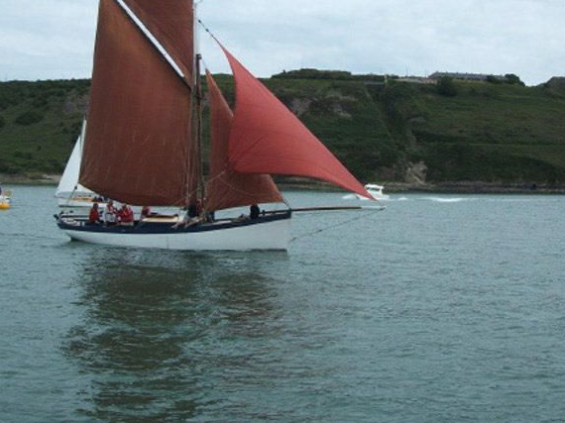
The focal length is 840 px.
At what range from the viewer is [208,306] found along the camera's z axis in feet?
89.1

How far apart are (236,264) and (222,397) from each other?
2064cm

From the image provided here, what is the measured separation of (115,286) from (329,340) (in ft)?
37.0

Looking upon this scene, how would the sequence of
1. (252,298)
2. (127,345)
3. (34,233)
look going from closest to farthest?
(127,345) → (252,298) → (34,233)

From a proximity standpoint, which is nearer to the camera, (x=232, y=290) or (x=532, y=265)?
(x=232, y=290)

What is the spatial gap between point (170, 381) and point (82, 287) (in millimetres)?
13556

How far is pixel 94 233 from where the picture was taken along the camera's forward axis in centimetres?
4434

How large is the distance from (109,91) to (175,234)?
8239mm

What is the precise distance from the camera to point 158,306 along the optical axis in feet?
89.0

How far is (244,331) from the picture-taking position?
76.8ft

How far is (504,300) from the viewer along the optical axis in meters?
30.1

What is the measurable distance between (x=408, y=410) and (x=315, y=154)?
20.8 metres

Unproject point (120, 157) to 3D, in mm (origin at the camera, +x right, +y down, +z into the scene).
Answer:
(-8305, -2795, 42870)

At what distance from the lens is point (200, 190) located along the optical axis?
41559mm

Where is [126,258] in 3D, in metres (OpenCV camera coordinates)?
(-7.43, 2.21, 40.00)

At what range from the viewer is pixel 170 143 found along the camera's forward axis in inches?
1653

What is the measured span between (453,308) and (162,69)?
2048 cm

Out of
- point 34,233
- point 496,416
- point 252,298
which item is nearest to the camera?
point 496,416

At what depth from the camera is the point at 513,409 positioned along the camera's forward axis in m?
16.8

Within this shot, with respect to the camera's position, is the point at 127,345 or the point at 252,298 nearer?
the point at 127,345

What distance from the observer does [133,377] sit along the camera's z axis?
1851cm

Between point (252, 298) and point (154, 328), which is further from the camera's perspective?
point (252, 298)

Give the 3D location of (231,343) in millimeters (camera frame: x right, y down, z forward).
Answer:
(-1328, 3424, 21952)
